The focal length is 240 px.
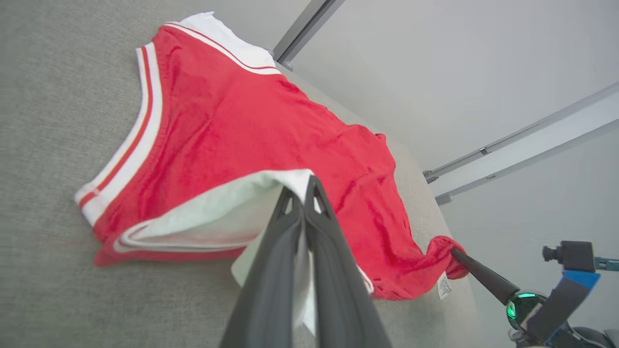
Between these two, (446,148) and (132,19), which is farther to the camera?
(446,148)

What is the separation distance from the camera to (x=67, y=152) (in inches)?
5.72

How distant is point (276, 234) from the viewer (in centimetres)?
7.2

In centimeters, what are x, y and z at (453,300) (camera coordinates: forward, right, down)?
(42.5, 26.5, 24.5)

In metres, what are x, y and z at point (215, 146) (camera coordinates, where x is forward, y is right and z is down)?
(0.212, -0.083, -0.018)

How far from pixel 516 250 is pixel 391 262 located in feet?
3.47

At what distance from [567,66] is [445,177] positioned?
0.71 m

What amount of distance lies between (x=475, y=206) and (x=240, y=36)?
1.30m

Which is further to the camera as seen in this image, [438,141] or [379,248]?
[438,141]

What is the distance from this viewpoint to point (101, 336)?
0.404 feet

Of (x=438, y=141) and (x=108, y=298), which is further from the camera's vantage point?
(x=438, y=141)

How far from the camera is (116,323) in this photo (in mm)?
130

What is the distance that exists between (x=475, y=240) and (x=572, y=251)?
1063 mm

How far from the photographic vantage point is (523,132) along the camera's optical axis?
103.5 cm

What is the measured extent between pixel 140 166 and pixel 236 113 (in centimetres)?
10.9

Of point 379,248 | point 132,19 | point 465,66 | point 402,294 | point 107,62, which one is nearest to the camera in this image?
point 107,62

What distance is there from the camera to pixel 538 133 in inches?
38.89

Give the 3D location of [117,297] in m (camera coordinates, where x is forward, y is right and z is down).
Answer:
(0.134, -0.112, 0.077)

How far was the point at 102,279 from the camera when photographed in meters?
0.13

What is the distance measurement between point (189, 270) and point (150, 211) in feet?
0.16

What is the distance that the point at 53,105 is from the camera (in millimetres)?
151

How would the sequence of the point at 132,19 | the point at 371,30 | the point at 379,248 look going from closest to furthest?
the point at 132,19 → the point at 379,248 → the point at 371,30

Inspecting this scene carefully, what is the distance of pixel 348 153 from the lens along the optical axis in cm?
37.0
